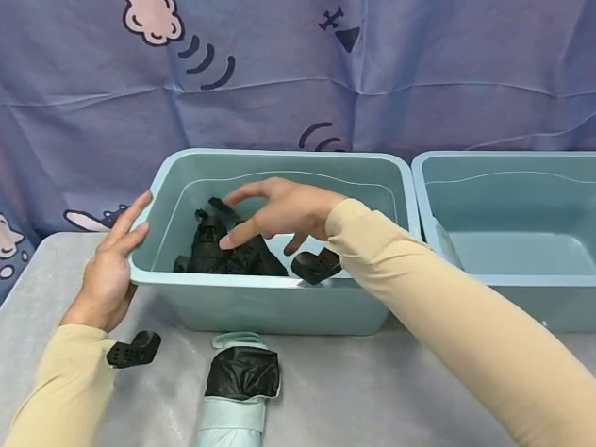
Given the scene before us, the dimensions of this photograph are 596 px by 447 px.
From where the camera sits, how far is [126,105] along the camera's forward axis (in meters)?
0.611

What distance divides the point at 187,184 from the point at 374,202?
0.262 metres

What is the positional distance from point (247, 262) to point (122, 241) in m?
0.160

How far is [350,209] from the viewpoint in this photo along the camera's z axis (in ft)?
1.247

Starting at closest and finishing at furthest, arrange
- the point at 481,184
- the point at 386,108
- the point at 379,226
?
the point at 379,226 → the point at 386,108 → the point at 481,184

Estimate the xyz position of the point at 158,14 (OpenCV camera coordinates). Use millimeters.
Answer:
(-160, -266, 513)

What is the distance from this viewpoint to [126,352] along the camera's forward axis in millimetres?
471

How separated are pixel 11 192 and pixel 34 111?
16.9 cm

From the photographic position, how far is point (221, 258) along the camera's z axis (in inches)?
24.70

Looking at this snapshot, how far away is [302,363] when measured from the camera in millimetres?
585

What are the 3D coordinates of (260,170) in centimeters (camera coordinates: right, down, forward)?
(-5.3, -8.5, 64.3)

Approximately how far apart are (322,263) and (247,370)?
0.680 feet

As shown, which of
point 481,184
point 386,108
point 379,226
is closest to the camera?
point 379,226

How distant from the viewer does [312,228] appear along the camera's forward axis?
41.7 centimetres

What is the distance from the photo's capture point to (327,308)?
1.932ft

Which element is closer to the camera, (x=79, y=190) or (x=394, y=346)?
(x=394, y=346)

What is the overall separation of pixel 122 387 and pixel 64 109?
0.393 m

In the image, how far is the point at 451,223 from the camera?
0.766m

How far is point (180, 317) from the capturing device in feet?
2.060

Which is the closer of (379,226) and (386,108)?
(379,226)

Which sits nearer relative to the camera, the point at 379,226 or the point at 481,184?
the point at 379,226

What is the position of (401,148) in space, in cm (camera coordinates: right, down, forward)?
(15.0, -12.0, 63.4)

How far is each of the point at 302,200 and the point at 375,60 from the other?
228 mm
